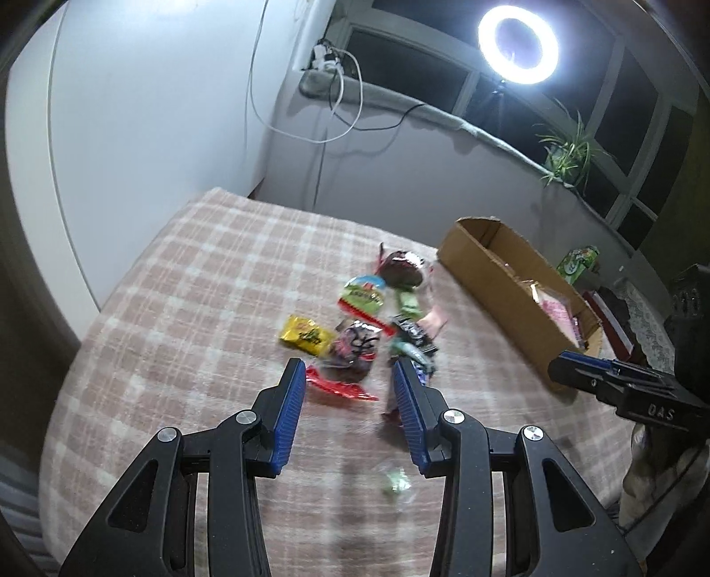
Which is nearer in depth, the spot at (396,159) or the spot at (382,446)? the spot at (382,446)
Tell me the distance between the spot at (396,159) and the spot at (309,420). I get 681 millimetres.
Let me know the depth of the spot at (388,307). Roughly 273 millimetres.
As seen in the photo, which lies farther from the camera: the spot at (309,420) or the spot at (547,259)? The spot at (547,259) is the farther one.
